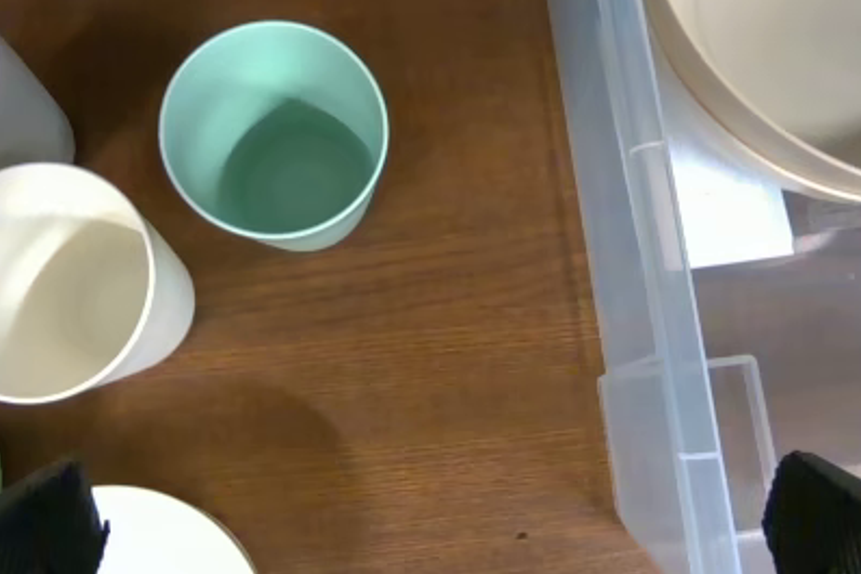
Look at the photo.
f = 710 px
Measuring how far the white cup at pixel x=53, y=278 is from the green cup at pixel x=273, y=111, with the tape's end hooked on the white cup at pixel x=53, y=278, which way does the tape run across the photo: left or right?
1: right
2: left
1

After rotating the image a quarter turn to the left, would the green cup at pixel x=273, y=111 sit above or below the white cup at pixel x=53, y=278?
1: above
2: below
1

